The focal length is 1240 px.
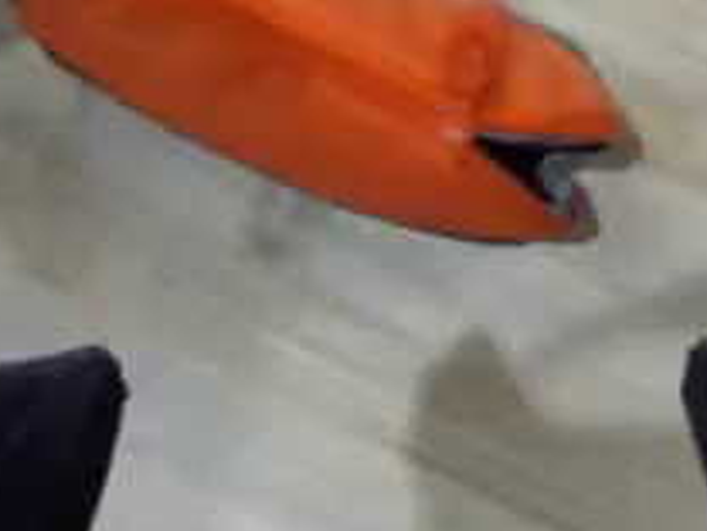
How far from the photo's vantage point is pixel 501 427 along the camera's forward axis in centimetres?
46.2

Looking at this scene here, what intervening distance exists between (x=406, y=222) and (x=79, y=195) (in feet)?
0.481

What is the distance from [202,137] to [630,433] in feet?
0.619

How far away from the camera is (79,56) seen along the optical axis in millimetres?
449

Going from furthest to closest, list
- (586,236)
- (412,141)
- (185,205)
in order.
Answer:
(185,205) → (586,236) → (412,141)

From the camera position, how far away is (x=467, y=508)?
462 millimetres

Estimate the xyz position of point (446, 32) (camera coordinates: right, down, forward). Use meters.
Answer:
(0.030, -0.074, 0.395)

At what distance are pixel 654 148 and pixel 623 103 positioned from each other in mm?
20

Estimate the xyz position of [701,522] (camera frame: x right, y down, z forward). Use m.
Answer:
(0.126, 0.093, 0.445)

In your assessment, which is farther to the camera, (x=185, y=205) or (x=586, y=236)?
(x=185, y=205)

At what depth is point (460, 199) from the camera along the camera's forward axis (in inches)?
15.64

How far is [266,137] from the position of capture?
0.420 m

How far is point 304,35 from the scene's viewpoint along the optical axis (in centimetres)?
38.8

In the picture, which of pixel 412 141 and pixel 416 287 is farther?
pixel 416 287

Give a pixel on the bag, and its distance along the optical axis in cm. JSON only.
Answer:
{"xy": [280, 39], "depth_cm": 39.2}

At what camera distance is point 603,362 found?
456 millimetres

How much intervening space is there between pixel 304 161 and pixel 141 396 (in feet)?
0.421

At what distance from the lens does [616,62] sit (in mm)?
461
